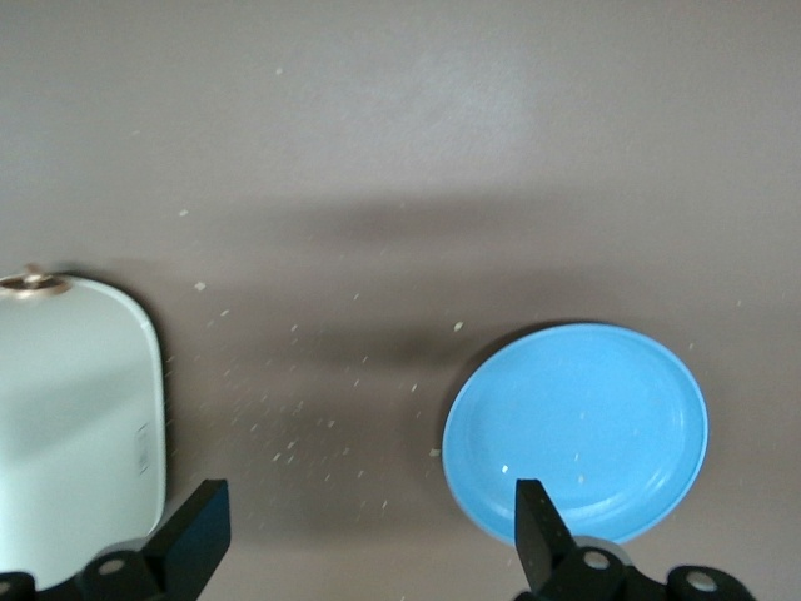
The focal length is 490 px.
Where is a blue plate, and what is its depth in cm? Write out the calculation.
Location: (588, 410)
Endpoints: (444, 434), (707, 431)
Span in pixels = √((707 - 444)² + (434 - 431)²) = 263 px
Actual span ≈ 19.7 cm
Depth = focal length × actual span / span in pixels = 490 × 19.7 / 263 = 36.7 cm
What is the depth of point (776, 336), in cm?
36.0
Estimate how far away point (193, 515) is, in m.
0.126
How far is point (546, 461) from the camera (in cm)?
39.1
